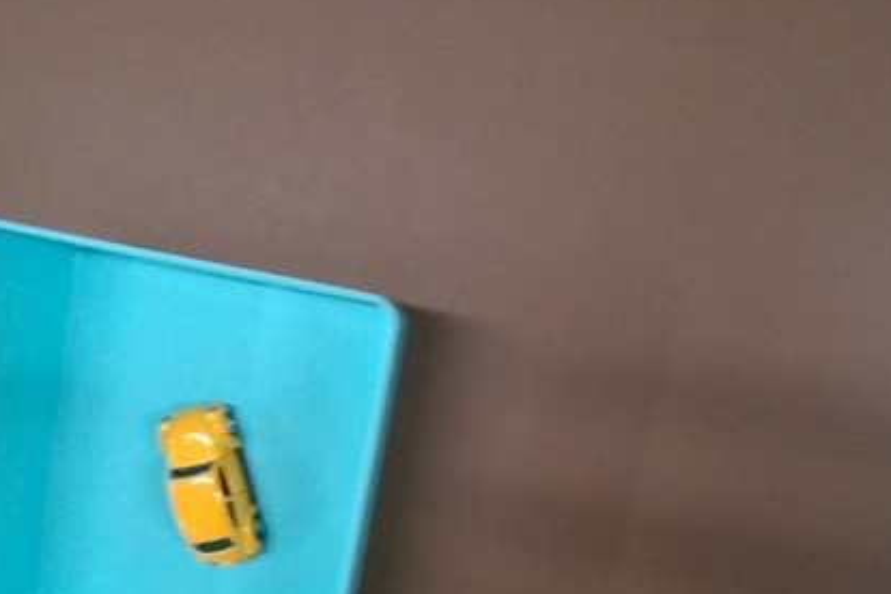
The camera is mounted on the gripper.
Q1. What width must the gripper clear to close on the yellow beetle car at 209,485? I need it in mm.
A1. My estimate is 50 mm.

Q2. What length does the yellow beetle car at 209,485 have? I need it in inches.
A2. Roughly 4.1 in.

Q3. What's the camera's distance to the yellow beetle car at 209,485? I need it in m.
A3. Approximately 0.519 m.

